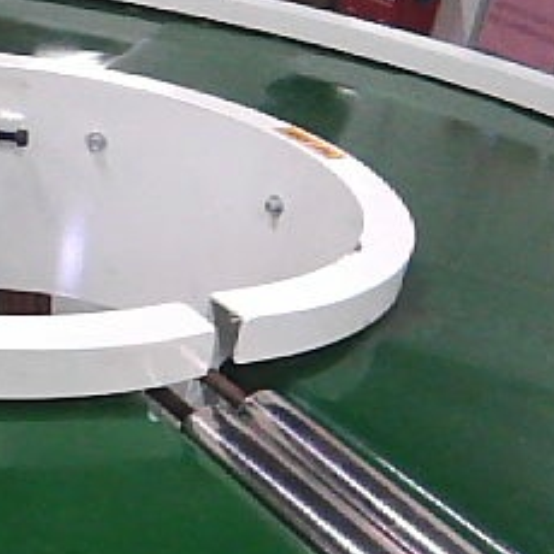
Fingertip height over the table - 24.5 centimetres
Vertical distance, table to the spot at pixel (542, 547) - 0.0 centimetres
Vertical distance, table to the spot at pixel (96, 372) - 2.2 centimetres
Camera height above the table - 33.2 centimetres
